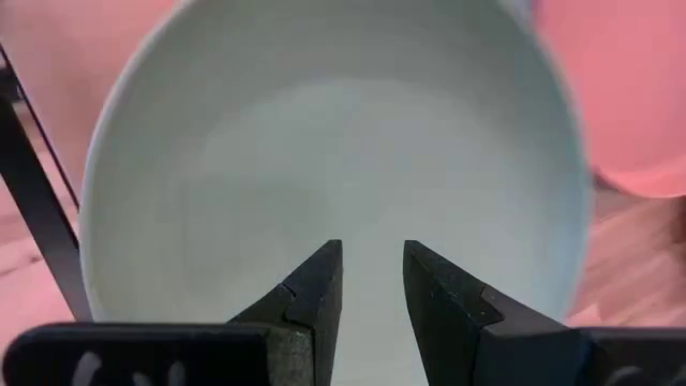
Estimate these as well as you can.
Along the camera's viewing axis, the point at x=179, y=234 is 0.130 m out.
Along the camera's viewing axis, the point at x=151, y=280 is 0.122 m out.
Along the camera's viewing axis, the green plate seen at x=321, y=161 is 0.149 m out.
